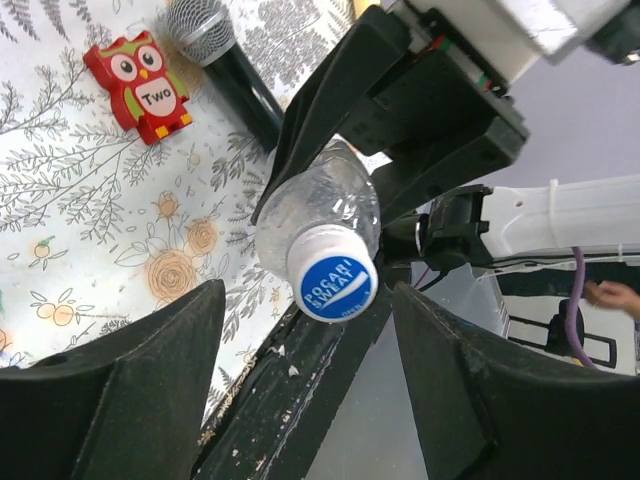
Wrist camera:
Operator: If the arm adds an item to the right end of the row formed by the microphone and the cap located at x=330, y=265, which one does it go next to, the microphone or the cap located at x=330, y=265?
Robot: the cap
Operator: Starting from the centre of the picture, which direction leads toward the microphone, right or left?
Robot: left
Operator: Splitting the image with a vertical line between the cap located at x=330, y=265 and the red owl block located at x=147, y=94, is the cap located at x=330, y=265 in the left or right part?
Robot: right
Operator: Trimming the image upward from its lower edge, which of the cap located at x=330, y=265 or the microphone is the last to be trimmed off?
Robot: the microphone
Operator: Towing the cap located at x=330, y=265 and the microphone away from the lens together, is the microphone the trailing one?
Robot: no
